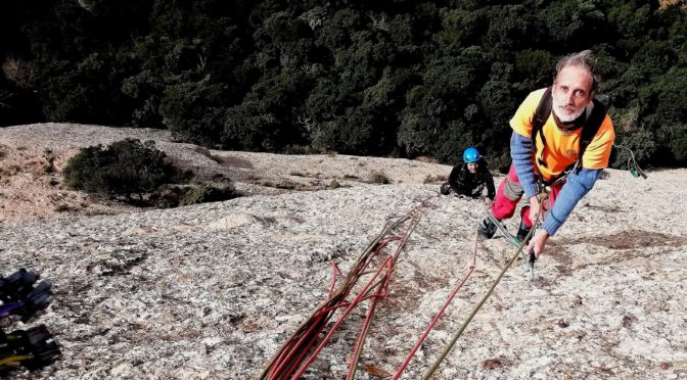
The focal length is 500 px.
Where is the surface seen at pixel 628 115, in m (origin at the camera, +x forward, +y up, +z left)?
(36.94, 5.45, -20.92)

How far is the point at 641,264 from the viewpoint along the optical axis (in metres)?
6.69

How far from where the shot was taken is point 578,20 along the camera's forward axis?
44.1 meters

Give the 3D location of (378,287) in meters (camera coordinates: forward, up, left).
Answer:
(5.88, -1.14, -0.41)

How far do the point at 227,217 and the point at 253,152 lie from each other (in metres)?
24.9

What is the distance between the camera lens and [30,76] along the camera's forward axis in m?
36.9

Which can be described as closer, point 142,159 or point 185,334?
point 185,334

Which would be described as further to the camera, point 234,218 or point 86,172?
point 86,172

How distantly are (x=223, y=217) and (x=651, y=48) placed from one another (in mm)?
45296

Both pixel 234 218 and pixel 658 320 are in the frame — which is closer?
pixel 658 320

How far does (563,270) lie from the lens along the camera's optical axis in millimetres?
6754

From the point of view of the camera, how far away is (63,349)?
4.55m

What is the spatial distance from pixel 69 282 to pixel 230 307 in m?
2.31

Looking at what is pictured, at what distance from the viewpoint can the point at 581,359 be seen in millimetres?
4203

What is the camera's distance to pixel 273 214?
472 inches

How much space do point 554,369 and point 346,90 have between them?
36952 mm

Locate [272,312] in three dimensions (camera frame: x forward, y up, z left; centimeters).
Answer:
(554, -135, 78)

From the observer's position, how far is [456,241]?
29.6 ft

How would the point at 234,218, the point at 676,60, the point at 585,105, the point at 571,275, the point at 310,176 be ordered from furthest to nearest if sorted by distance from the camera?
the point at 676,60 > the point at 310,176 > the point at 234,218 > the point at 571,275 > the point at 585,105

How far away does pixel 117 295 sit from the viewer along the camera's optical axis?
600 centimetres

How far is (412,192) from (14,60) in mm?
36423

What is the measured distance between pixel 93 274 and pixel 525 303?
17.7 ft

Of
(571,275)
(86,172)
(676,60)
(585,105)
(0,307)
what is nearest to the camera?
(0,307)
